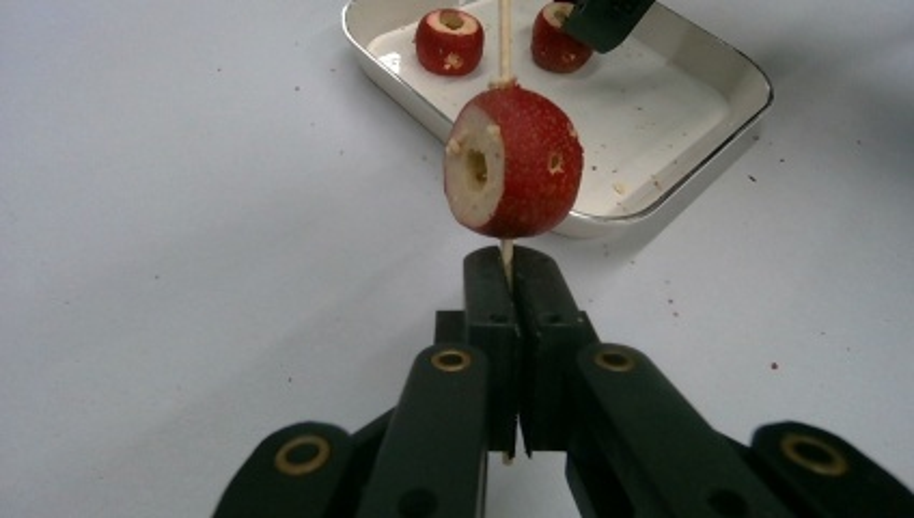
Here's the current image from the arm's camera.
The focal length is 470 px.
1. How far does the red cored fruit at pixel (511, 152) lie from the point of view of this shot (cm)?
7.6
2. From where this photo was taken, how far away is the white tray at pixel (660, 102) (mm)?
214
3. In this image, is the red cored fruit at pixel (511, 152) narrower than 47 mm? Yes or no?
yes
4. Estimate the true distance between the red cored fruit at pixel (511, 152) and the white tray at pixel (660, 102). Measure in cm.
17.0
